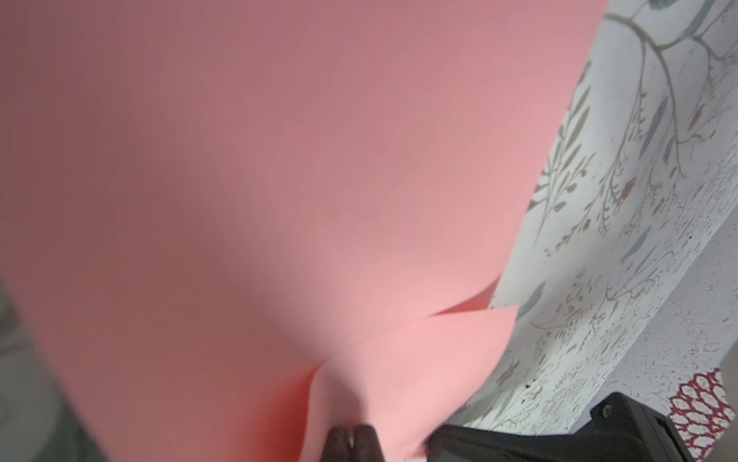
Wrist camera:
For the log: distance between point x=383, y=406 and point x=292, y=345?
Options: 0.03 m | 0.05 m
0.05 m
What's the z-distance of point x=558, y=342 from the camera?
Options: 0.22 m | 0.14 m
0.22 m
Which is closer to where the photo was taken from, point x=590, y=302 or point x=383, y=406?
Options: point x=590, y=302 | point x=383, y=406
point x=383, y=406
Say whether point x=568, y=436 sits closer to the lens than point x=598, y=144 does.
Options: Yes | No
No
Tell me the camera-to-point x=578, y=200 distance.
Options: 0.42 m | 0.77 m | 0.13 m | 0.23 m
0.13 m
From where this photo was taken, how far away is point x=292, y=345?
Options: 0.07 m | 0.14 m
0.07 m
